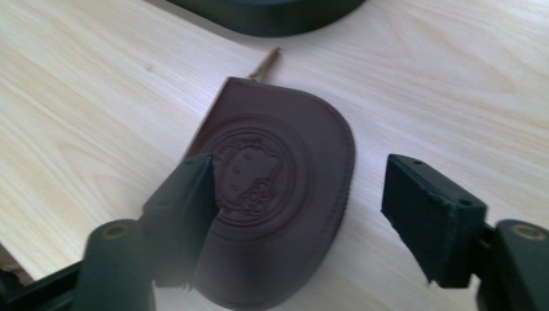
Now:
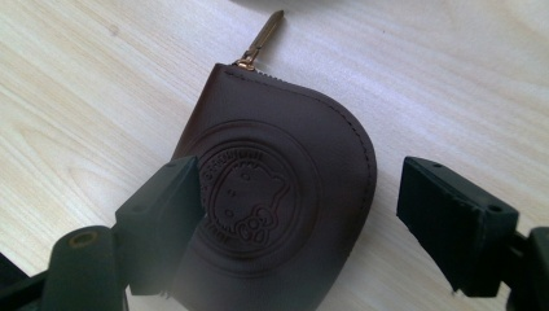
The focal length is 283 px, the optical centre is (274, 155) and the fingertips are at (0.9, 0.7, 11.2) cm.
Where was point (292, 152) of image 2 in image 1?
[287, 136]
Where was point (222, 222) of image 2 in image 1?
[226, 195]
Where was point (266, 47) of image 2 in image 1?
[266, 73]
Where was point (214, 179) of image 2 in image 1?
[221, 160]
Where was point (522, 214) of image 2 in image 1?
[490, 208]
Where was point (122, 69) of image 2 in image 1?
[152, 95]
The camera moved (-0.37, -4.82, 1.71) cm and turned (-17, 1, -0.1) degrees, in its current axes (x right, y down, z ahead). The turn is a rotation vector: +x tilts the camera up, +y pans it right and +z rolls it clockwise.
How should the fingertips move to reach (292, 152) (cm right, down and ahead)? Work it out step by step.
Same point in image 1: (287, 136)
Lens distortion: small
Without the rotation = (287, 136) rotated by (17, -1, 0.1) degrees = (283, 47)
Shift in y = 47 - 152 = -105 px
Pixels from centre = 47 - 155 = -108 px
Depth = (focal length · move down - pixels from centre · move ahead) / shift = (283 · (-4.82) - (-108) · 1.71) / (-105) = (-1364.06 - (-184.68)) / (-105) = -1179.38 / (-105) = 11.2 cm
Right of the camera = (x - centre x) · depth / focal length = (292 - 274) · 11.2 / 283 = 0.7 cm
Down from the camera = (y - centre y) · depth / focal length = (152 - 155) · 11.2 / 283 = -0.1 cm
Offset = (right, down, depth) - fingertips = (0.7, -0.1, 11.2) - (0.9, 0.7, 11.2) = (-0.2, -0.8, 0.0) cm
Between the fingers? yes
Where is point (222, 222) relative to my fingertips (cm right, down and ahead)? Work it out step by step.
Same point in image 1: (226, 195)
Lens distortion: small
Without the rotation = (226, 195) rotated by (17, -1, 0.1) degrees = (221, 110)
Shift in y = 110 - 222 = -112 px
Pixels from centre = 110 - 155 = -45 px
Depth = (focal length · move down - pixels from centre · move ahead) / shift = (283 · (-4.82) - (-45) · 1.71) / (-112) = (-1364.06 - (-76.95)) / (-112) = -1287.11 / (-112) = 11.5 cm
Right of the camera = (x - centre x) · depth / focal length = (222 - 274) · 11.5 / 283 = -2.1 cm
Down from the camera = (y - centre y) · depth / focal length = (222 - 155) · 11.5 / 283 = 2.7 cm
Offset = (right, down, depth) - fingertips = (-2.1, 2.7, 11.5) - (0.9, 0.7, 11.2) = (-3.0, 2.0, 0.3) cm
Between the fingers? no
